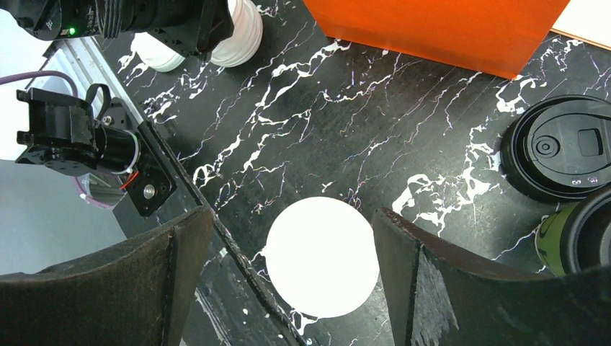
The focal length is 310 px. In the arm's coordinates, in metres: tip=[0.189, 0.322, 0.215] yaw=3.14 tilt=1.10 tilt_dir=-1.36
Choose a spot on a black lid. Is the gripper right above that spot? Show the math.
Black lid: pixel (556, 140)
Spot straight below the gripper: (339, 220)
Offset right in the picture ≈ 0.163 m
Offset up in the picture ≈ 0.061 m
Picture right, in the arm's axes = (cos(yaw), sin(yaw)) = (cos(3.14), sin(3.14)) = (-1.000, 0.002)
Picture up, in the arm's axes = (-sin(yaw), cos(yaw)) = (-0.002, -1.000)
Move = offset right × picture right + offset up × picture up = 0.163 × (-1.000, 0.002) + 0.061 × (-0.002, -1.000) = (-0.163, -0.061) m
Goal = tip + move = (0.189, 0.322) + (-0.163, -0.061) = (0.026, 0.261) m
Distance to move = √((-0.163)² + (-0.061)²) = 0.174 m
Lined up (within 0.02 m)? 0.174 ≥ 0.02, so no
